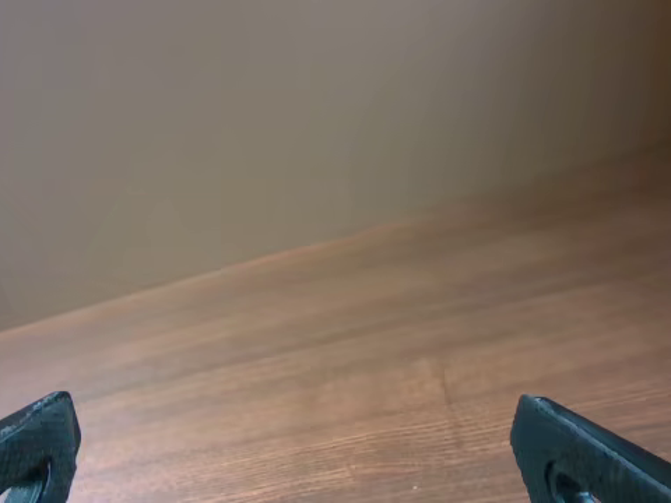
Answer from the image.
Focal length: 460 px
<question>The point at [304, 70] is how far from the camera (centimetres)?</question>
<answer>52.5 centimetres</answer>
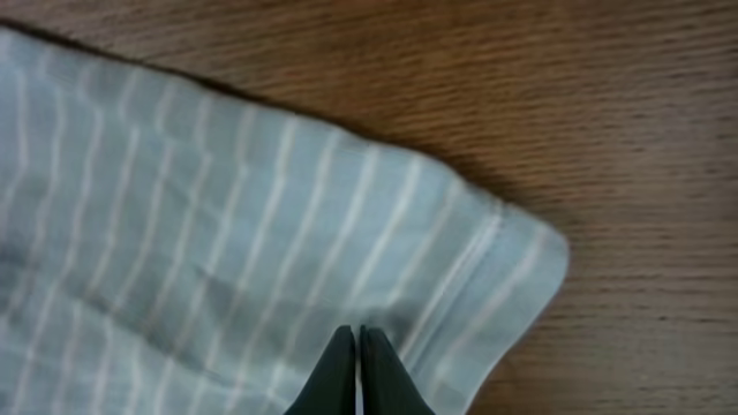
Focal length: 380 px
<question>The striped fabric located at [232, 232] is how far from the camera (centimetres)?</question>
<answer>10.1 centimetres</answer>
